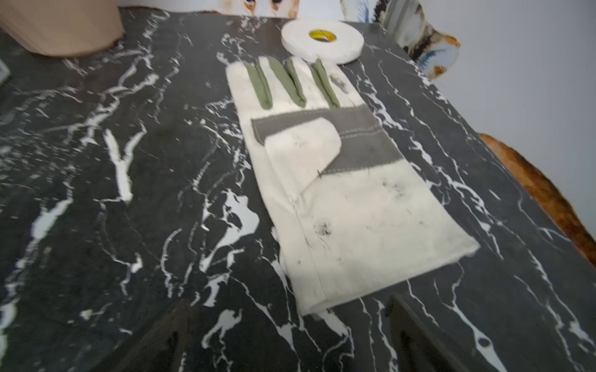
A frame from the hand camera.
the white tape roll at <322, 42> forward offset from the fingertips along the tool axis: 30.3 cm
TCP correction for the white tape roll at <322, 42>: right 4.6 cm; up 13.1 cm
wrist cam up-down from the gripper axis to the white-and-grey work glove at <338, 193>: up 1.0 cm
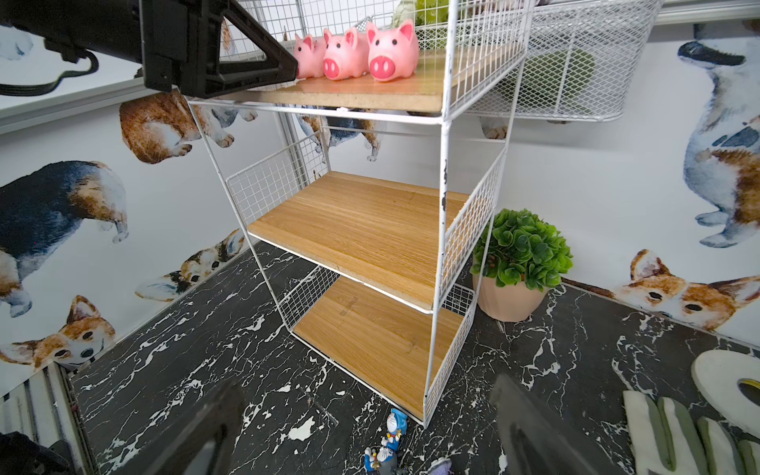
the potted green plant at <519, 254> forward offset from the fingertips along the tool axis: 27.9 cm
